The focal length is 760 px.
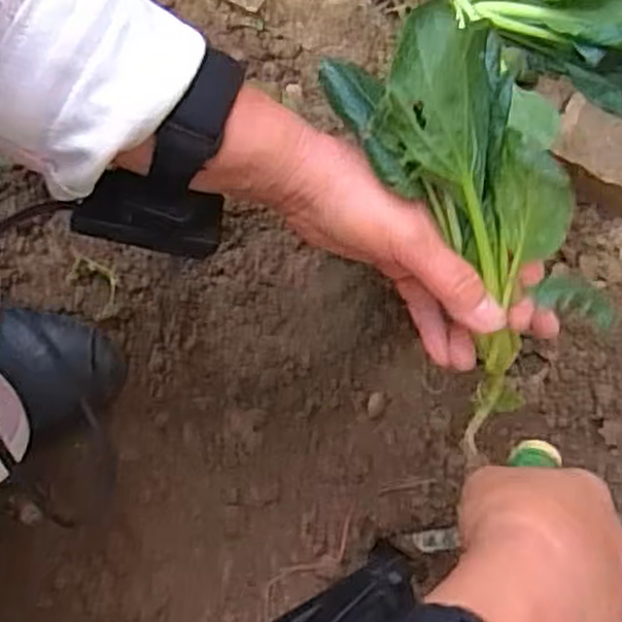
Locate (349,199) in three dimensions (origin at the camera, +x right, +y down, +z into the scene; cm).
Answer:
(1.8, -5.1, 34.3)

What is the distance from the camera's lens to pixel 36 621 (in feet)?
1.733

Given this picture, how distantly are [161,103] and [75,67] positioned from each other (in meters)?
0.036

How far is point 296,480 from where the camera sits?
0.526 m

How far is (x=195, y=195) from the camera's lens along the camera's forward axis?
0.373m

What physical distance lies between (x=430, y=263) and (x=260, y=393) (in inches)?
8.83

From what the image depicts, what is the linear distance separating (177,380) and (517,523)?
0.303 m

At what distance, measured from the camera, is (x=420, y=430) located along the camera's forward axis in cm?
52.2

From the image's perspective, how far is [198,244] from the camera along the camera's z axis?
384 millimetres

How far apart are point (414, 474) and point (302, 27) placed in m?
0.327

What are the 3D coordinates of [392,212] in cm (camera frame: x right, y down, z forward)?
(3.7, -4.5, 34.1)

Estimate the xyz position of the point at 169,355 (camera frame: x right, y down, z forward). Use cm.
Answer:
(-9.5, 2.7, 54.5)

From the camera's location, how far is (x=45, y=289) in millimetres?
569

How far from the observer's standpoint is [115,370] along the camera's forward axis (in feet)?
1.774

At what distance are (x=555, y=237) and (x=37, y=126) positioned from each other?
0.222 meters

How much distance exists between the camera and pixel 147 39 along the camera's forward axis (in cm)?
32.0

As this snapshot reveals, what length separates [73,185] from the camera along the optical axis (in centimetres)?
34.1

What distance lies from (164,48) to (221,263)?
24.7 cm
